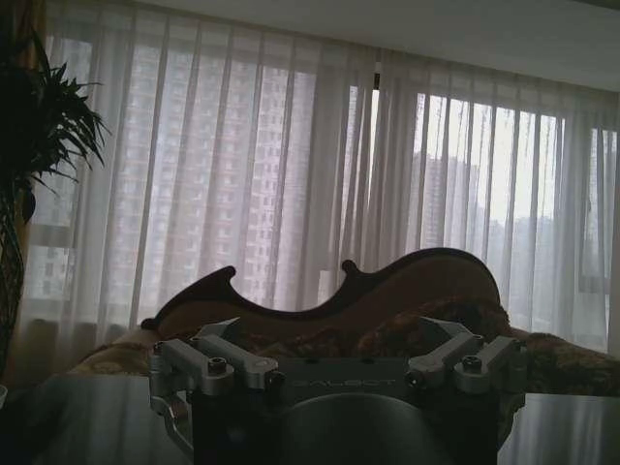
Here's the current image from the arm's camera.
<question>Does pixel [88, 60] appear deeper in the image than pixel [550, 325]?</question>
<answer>No</answer>
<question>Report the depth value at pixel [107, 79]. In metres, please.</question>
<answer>2.15</answer>
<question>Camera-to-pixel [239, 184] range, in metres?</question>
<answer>2.24</answer>
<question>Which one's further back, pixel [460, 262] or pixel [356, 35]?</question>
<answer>pixel [356, 35]</answer>
